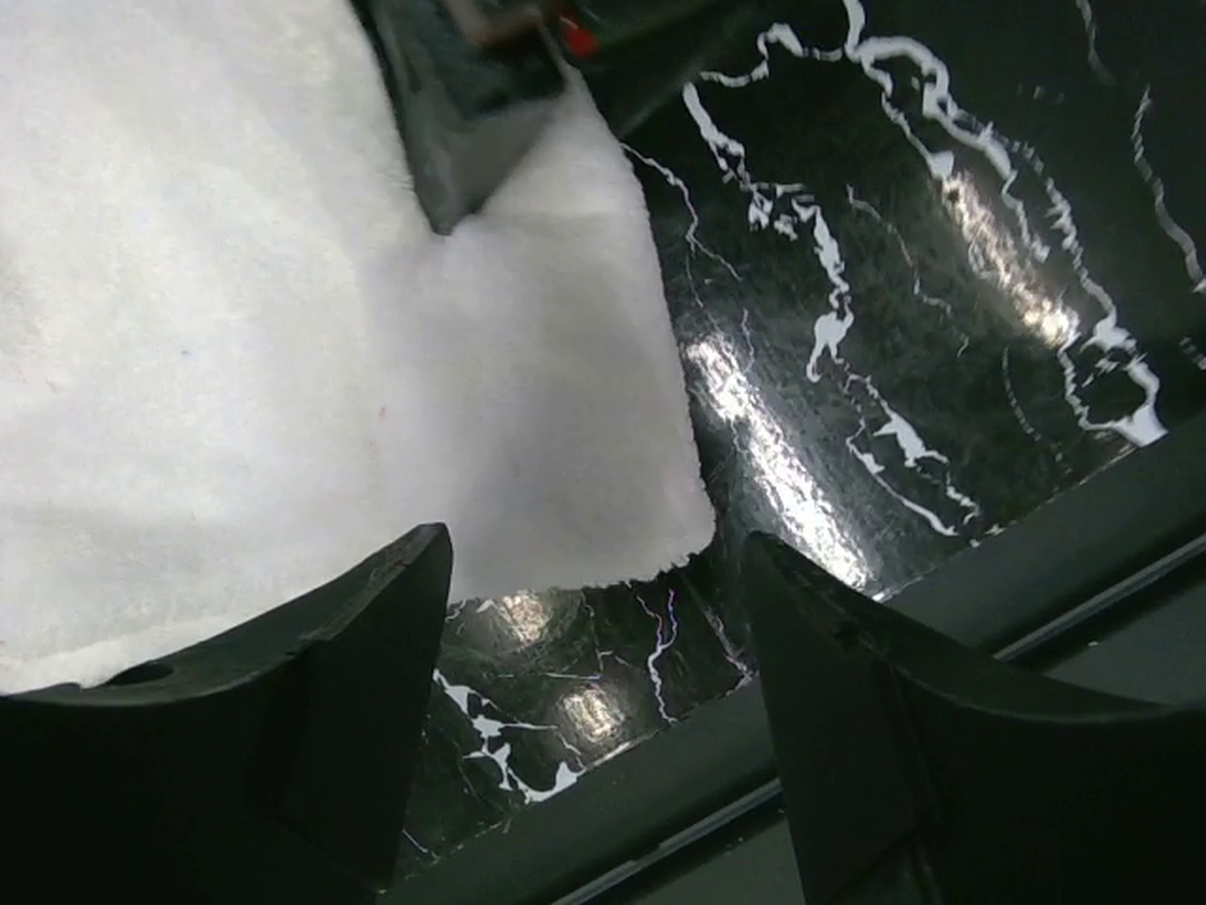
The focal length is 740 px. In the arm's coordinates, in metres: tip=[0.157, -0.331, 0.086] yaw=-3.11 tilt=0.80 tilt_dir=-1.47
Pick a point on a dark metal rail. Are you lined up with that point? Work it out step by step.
Dark metal rail: pixel (709, 764)
Spot straight below the gripper: (615, 505)
Offset right in the picture: about 0.031 m
Offset up in the picture: about -0.083 m
Picture right, in the arm's axes = (cos(yaw), sin(yaw)) = (cos(-3.11), sin(-3.11)) = (-1.000, -0.032)
Picture up, in the arm's axes = (-sin(yaw), cos(yaw)) = (0.032, -1.000)
Move = offset right * picture right + offset up * picture up = 0.031 * (-1.000, -0.032) + (-0.083) * (0.032, -1.000) = (-0.034, 0.082) m
Target = tip + move = (0.157, -0.331) + (-0.034, 0.082) = (0.123, -0.249) m
Length of the move = sqrt((-0.034)^2 + 0.082^2) = 0.089 m
Lined up (within 0.02 m)? 0.089 >= 0.02, so no
